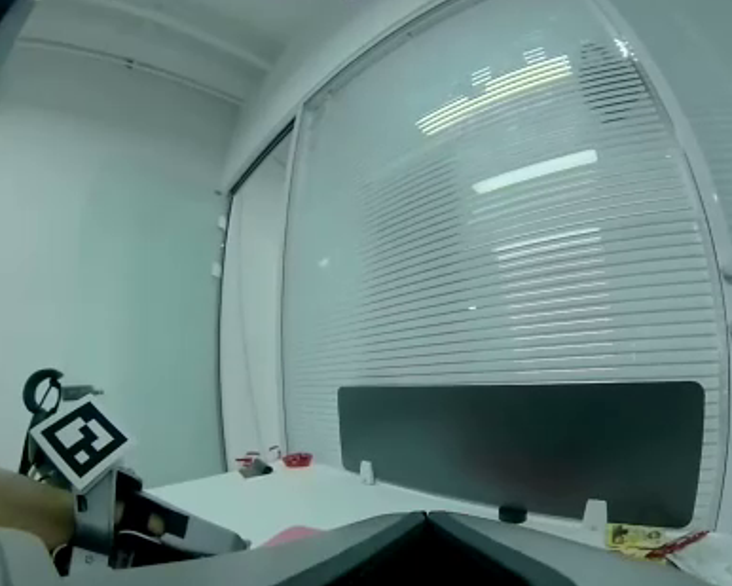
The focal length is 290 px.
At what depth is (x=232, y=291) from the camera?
74.27 inches

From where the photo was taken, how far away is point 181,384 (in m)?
1.643

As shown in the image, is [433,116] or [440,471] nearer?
[440,471]

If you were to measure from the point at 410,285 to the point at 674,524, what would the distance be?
2.373ft

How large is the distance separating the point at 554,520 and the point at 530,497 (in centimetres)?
6.2

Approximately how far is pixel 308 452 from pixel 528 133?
3.642 feet

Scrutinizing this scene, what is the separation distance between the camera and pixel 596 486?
288mm

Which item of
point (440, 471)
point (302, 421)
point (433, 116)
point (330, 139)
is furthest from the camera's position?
point (330, 139)

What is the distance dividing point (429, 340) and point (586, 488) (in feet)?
1.446

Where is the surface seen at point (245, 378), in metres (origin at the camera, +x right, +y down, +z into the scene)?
(-0.695, 0.449, 1.571)

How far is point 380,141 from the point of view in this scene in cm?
94.8

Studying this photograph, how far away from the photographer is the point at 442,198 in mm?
706

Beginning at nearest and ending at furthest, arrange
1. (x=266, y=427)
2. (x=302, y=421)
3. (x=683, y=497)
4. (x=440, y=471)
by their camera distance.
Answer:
(x=683, y=497) → (x=440, y=471) → (x=302, y=421) → (x=266, y=427)

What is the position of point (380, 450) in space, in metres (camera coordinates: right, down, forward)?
(0.023, 0.378, 0.628)

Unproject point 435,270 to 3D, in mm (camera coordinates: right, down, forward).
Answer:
(158, -56, 670)

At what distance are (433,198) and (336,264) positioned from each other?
37.4 centimetres

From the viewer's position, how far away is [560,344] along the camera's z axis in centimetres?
42.9

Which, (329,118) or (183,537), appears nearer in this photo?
(183,537)

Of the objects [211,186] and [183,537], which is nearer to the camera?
[183,537]

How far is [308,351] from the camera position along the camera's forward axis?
98.0 centimetres

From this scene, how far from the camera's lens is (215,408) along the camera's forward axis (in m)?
1.734

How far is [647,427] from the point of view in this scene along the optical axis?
26.3 centimetres

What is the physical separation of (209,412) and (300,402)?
113.7 centimetres
